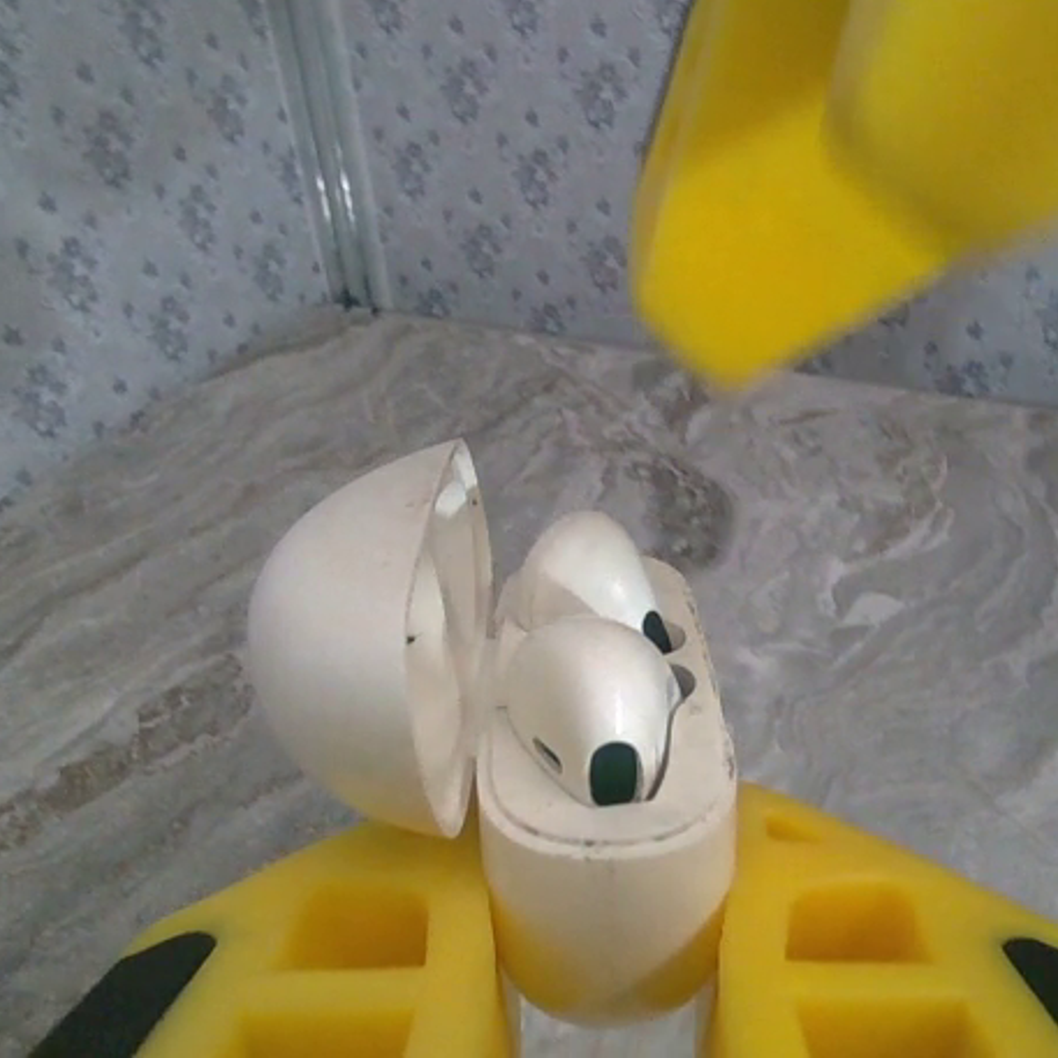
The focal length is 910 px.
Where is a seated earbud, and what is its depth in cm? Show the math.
Position in the image: (589, 693)
Edges: (567, 790), (606, 618)
Span in pixels = √((606 - 567)² + (790 - 618)²) = 176 px
True span ≈ 1.3 cm
Depth = focal length × true span / span in pixels = 910 × 1.3 / 176 = 6.7 cm
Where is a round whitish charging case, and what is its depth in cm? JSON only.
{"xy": [378, 635], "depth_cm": 6.2}
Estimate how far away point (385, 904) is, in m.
0.068
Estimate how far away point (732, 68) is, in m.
0.102
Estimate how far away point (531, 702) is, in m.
0.069
